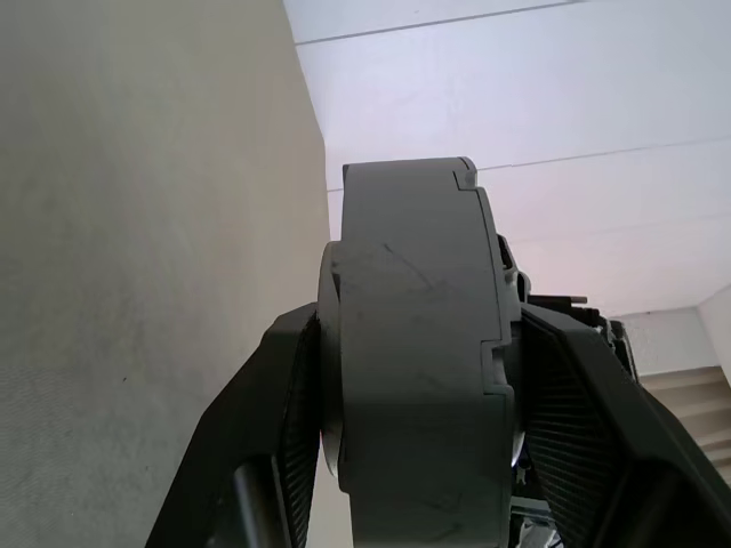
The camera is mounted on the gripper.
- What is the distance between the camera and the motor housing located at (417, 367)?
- 75 millimetres
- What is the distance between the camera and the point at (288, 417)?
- 65 millimetres
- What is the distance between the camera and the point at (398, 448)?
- 76 millimetres
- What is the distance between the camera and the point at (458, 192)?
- 96 millimetres
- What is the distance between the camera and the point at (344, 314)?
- 79 millimetres
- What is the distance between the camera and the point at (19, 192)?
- 104 millimetres
